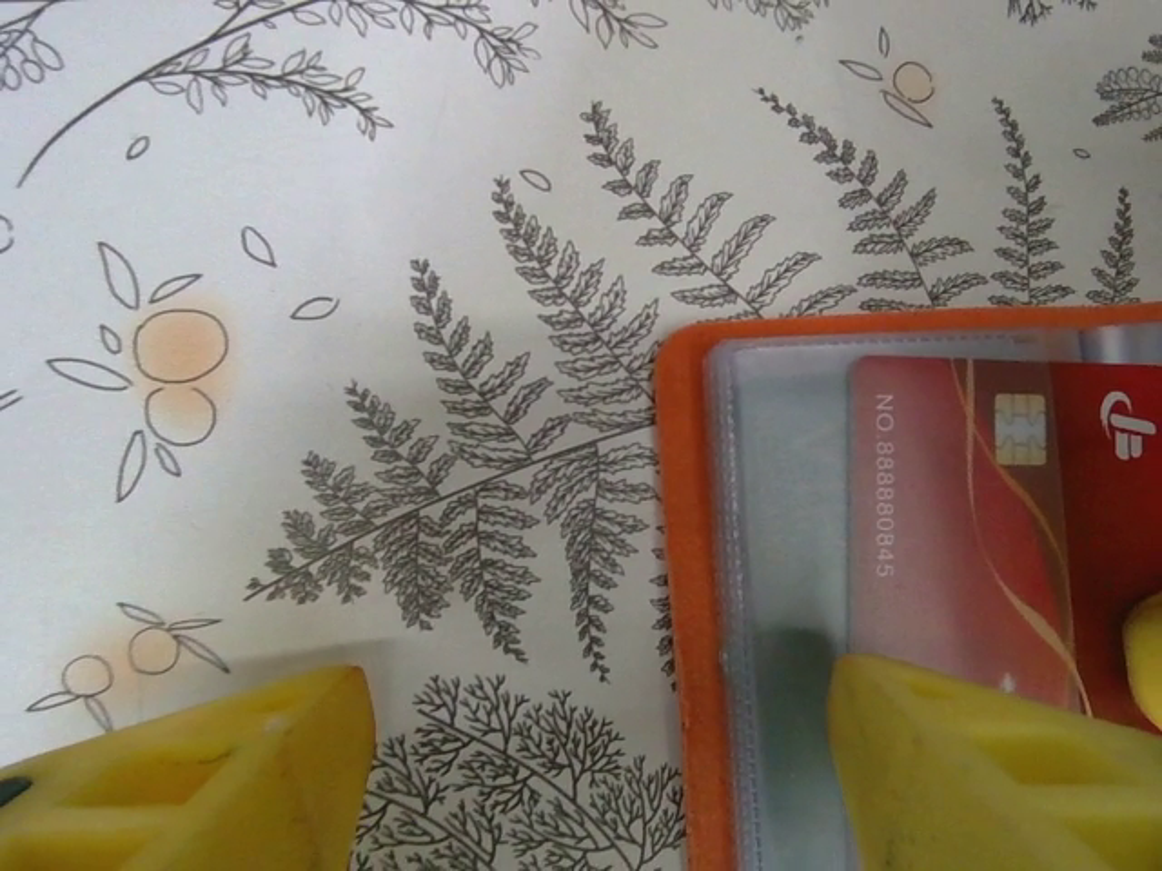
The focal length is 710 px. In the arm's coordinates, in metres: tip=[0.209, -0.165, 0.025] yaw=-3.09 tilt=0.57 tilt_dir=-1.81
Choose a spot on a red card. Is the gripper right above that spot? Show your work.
Red card: pixel (957, 516)
Spot straight below the gripper: (584, 671)
Error right in the picture ≈ 0.056 m
Error up in the picture ≈ 0.022 m
Picture right, in the arm's axes = (cos(yaw), sin(yaw)) = (cos(-3.09), sin(-3.09)) = (-0.999, -0.052)
Picture up, in the arm's axes = (-sin(yaw), cos(yaw)) = (0.052, -0.999)
Move = error right × picture right + error up × picture up = 0.056 × (-0.999, -0.052) + 0.022 × (0.052, -0.999) = (-0.055, -0.025) m
New position = tip + move = (0.209, -0.165) + (-0.055, -0.025) = (0.154, -0.190) m
Distance to move = √((-0.055)² + (-0.025)²) = 0.060 m
Lined up (within 0.02 m)? 0.060 ≥ 0.02, so no
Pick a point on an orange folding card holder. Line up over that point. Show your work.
Orange folding card holder: pixel (683, 430)
Spot straight below the gripper: (584, 671)
Error right in the picture ≈ 0.015 m
Error up in the picture ≈ 0.036 m
Picture right, in the arm's axes = (cos(yaw), sin(yaw)) = (cos(-3.09), sin(-3.09)) = (-0.999, -0.052)
Picture up, in the arm's axes = (-sin(yaw), cos(yaw)) = (0.052, -0.999)
Move = error right × picture right + error up × picture up = 0.015 × (-0.999, -0.052) + 0.036 × (0.052, -0.999) = (-0.013, -0.037) m
New position = tip + move = (0.209, -0.165) + (-0.013, -0.037) = (0.196, -0.202) m
Distance to move = √((-0.013)² + (-0.037)²) = 0.039 m
Lined up to begin with (within 0.02 m)? 0.039 ≥ 0.02, so no
